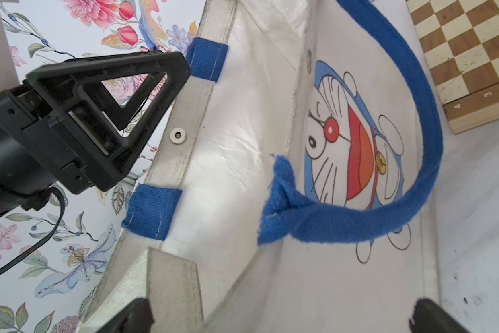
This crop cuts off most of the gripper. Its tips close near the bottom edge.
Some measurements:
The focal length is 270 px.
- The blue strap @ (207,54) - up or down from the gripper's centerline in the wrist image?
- Up.
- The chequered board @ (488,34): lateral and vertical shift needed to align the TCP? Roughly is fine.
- Right: 21 centimeters, up: 7 centimeters.
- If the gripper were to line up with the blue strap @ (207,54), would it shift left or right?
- Left.
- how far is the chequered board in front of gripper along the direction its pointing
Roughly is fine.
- 24 centimeters.
